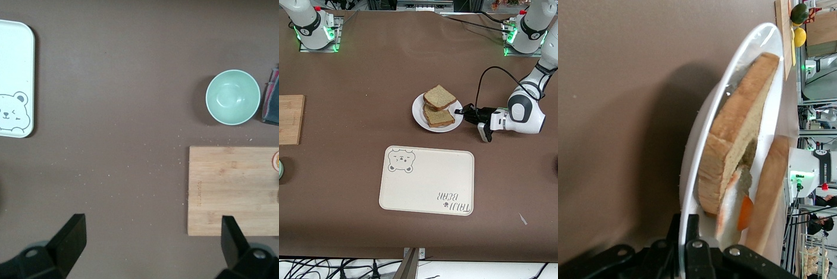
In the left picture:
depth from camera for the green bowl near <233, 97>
about 53.7 cm
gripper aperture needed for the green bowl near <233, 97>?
about 11.9 cm
